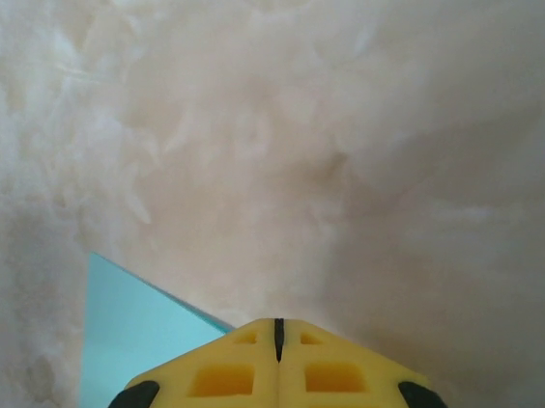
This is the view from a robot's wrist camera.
Say whether point (x=20, y=397) is located less than 100mm from the camera that shot this. Write 1 for yes and 0 for no. 0
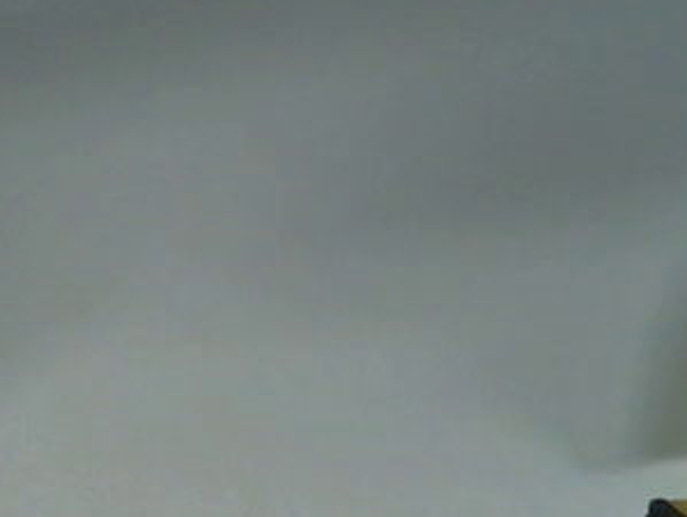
Say whether point (x=334, y=260) is located less than 57mm from the camera that shot this. Write 1 for yes and 0 for no. 0
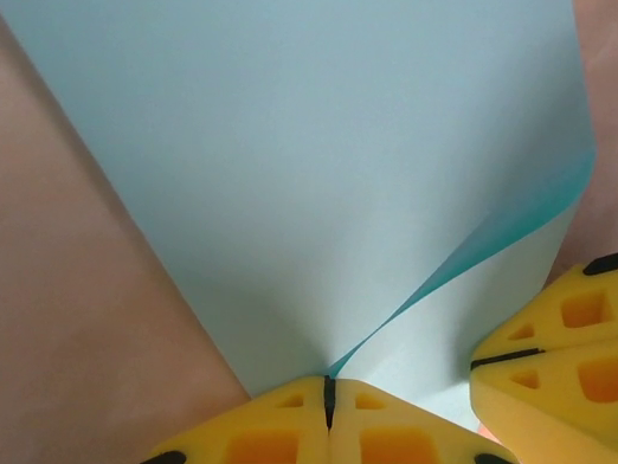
Say whether point (x=204, y=283) is located less than 30mm from the camera that shot this. Write 1 for yes and 0 for no. 0
